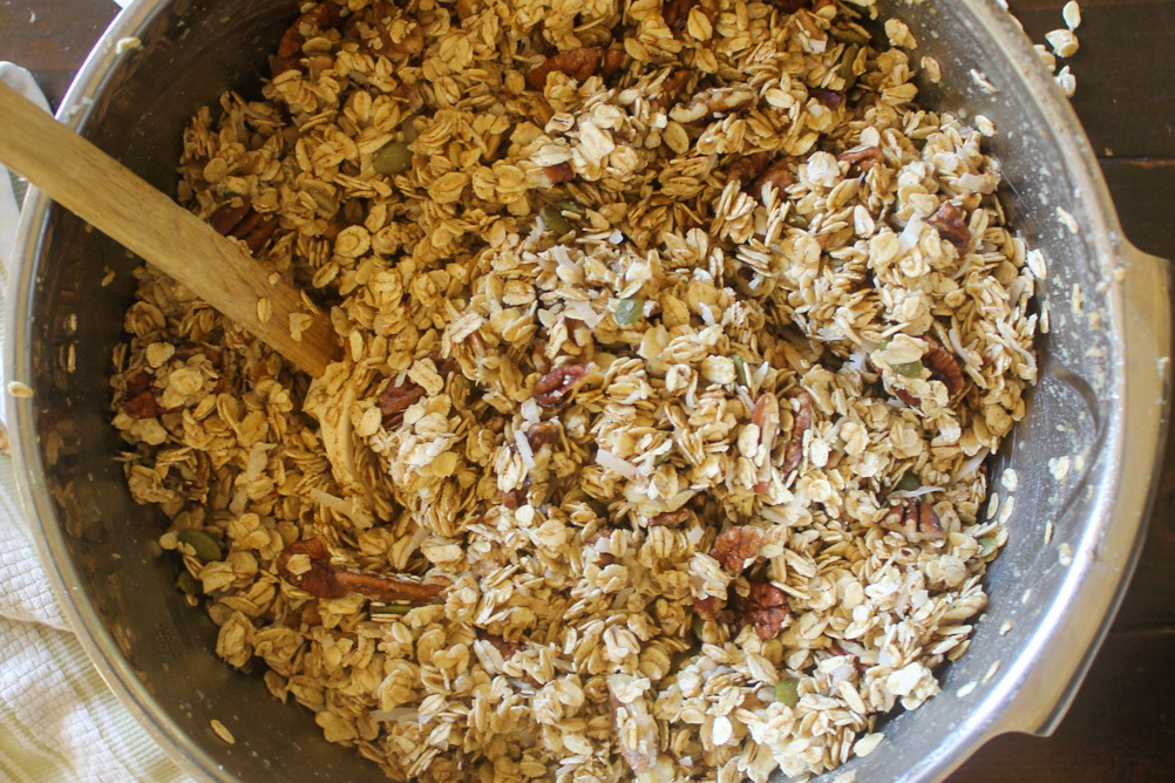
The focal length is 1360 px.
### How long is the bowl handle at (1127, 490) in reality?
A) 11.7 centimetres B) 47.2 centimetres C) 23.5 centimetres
A) 11.7 centimetres

